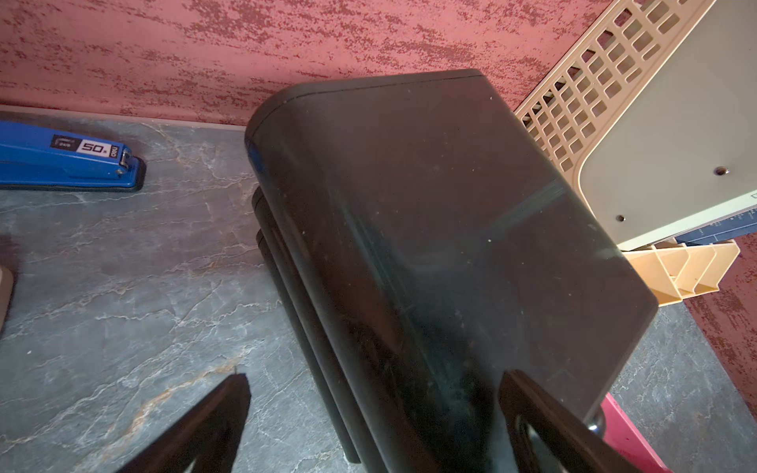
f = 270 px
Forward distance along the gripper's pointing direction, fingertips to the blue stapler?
17.2 centimetres or so.
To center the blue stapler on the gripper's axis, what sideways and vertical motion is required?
Adjust 26.8 centimetres to the left and 2.8 centimetres up.
